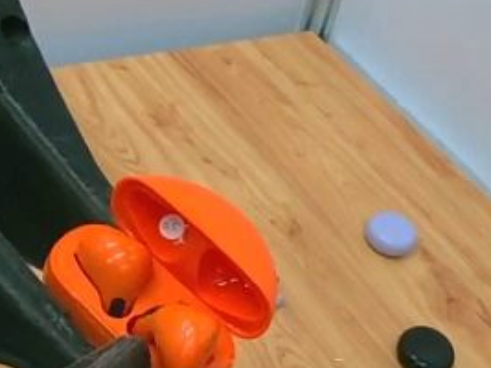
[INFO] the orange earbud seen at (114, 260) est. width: 17 mm
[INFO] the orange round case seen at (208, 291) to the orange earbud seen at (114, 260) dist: 23 mm
